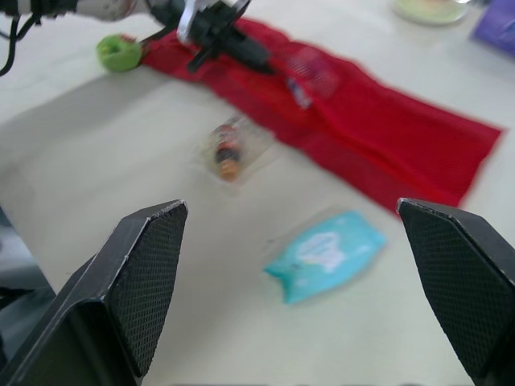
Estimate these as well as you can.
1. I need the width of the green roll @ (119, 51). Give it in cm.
The green roll @ (119, 51): about 5.8 cm.
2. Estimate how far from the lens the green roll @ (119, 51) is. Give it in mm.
Estimated at 408 mm.
